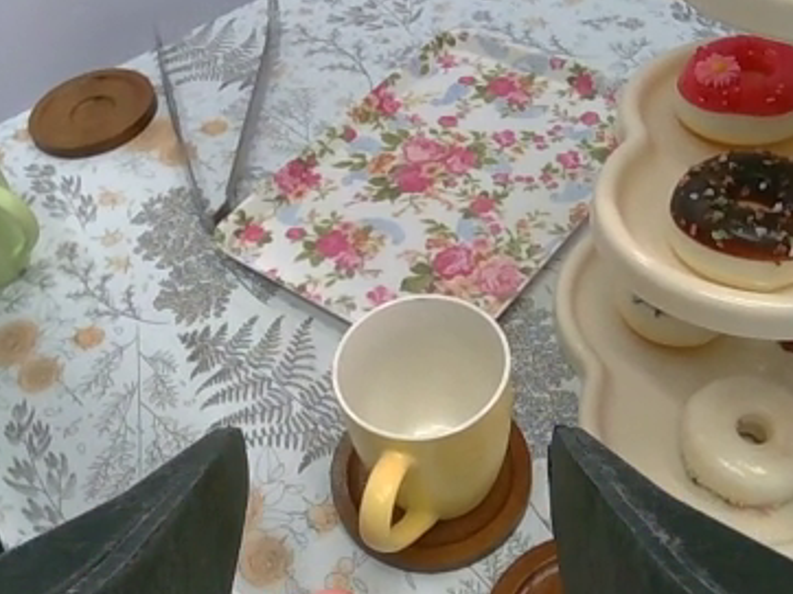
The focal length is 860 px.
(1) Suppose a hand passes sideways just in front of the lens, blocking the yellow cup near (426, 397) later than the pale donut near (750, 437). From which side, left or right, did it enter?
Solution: Right
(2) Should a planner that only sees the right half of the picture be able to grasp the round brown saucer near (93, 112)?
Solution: No
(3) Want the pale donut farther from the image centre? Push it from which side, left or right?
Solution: Left
